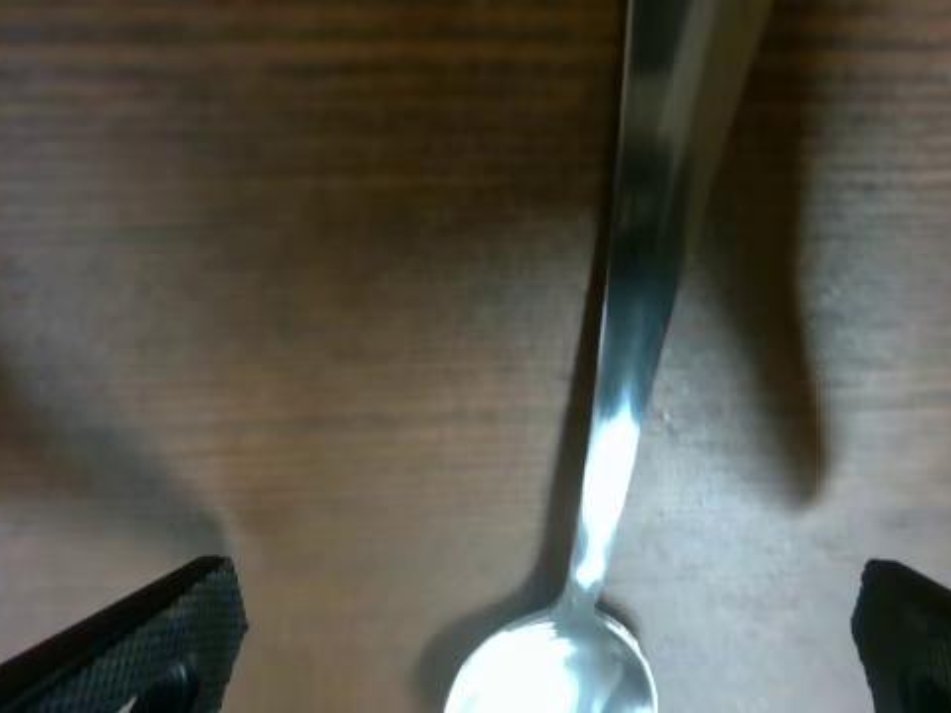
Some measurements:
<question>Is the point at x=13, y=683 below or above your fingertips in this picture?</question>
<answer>below</answer>
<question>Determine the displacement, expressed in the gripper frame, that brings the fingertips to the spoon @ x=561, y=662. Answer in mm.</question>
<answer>4 mm to the right, 23 mm down, 6 mm forward</answer>
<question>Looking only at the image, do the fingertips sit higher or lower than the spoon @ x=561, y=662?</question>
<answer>higher</answer>
